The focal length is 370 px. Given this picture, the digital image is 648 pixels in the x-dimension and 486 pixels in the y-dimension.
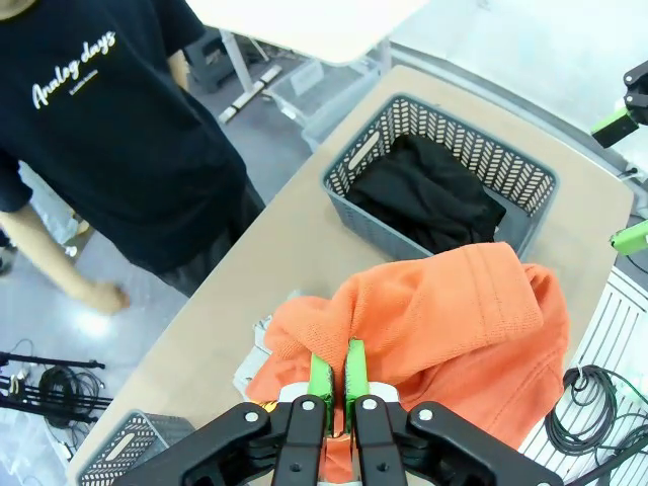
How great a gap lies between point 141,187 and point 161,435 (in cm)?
40.7

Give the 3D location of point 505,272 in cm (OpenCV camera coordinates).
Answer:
(7.8, 1.3, 14.4)

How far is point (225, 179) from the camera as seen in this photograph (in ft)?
2.438

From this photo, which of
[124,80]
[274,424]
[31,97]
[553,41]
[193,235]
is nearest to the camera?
[274,424]

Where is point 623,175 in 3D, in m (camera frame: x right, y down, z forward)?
(1.500, -0.337, 1.372)

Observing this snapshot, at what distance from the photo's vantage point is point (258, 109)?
2.014 metres

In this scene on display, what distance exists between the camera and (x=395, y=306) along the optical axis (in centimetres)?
14.5

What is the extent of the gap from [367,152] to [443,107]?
0.773 ft

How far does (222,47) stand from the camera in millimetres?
2073

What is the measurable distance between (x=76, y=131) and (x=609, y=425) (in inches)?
42.31

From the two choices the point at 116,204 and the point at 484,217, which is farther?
the point at 116,204

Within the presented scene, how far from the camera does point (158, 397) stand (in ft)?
1.886

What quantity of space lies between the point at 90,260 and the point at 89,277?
0.104m

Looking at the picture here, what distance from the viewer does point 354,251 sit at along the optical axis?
611 millimetres

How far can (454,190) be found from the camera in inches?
20.29

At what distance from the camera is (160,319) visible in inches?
62.37

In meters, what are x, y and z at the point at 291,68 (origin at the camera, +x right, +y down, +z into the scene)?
(-0.196, -1.070, 2.073)

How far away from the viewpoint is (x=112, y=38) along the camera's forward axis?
414 mm

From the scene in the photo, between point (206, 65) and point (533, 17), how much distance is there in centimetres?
185.6

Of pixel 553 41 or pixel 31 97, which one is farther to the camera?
pixel 553 41

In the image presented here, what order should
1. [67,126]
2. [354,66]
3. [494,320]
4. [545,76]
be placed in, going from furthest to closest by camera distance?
[354,66] > [545,76] > [67,126] > [494,320]

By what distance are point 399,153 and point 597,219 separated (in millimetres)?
396

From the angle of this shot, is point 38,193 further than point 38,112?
Yes
